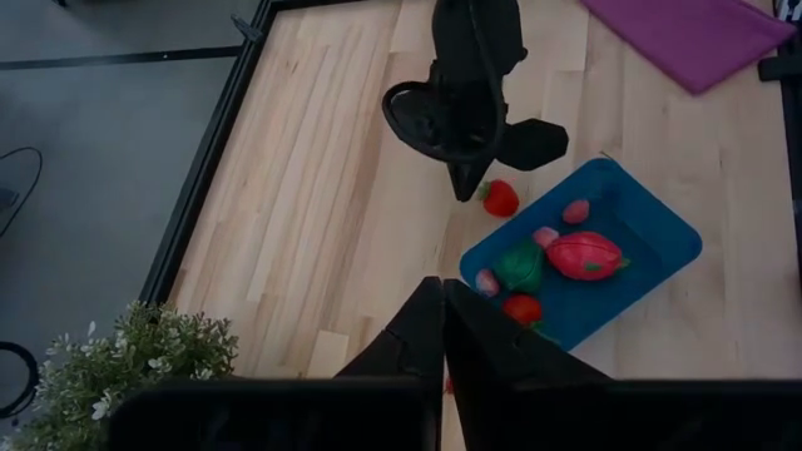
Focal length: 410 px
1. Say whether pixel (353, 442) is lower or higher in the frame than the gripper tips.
lower
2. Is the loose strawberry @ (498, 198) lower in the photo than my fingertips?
no
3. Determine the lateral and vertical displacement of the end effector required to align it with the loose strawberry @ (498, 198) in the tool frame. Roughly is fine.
right: 10cm / down: 7cm
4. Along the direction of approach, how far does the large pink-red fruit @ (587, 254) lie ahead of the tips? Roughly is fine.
26cm
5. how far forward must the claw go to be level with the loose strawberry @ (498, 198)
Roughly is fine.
35cm
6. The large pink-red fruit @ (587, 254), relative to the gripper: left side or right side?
right
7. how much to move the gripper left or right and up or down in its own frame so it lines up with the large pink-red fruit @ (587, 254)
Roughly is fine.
right: 17cm / down: 10cm
